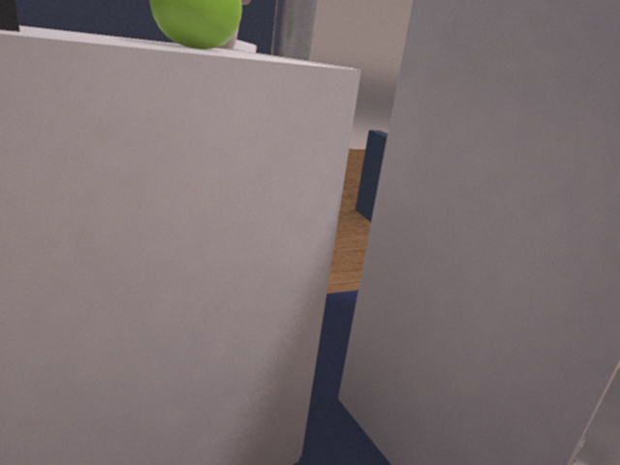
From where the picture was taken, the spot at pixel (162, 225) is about 27.6 centimetres away.
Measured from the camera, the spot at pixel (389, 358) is 48.6 centimetres away.
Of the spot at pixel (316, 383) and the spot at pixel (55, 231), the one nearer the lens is the spot at pixel (55, 231).
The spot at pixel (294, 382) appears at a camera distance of 43.1 centimetres.
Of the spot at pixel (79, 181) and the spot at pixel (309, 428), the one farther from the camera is the spot at pixel (309, 428).
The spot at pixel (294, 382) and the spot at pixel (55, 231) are 27.7 centimetres apart.
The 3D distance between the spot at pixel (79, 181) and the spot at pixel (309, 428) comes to 42.9 centimetres.
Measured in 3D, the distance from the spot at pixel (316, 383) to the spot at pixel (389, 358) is 16.9 centimetres.
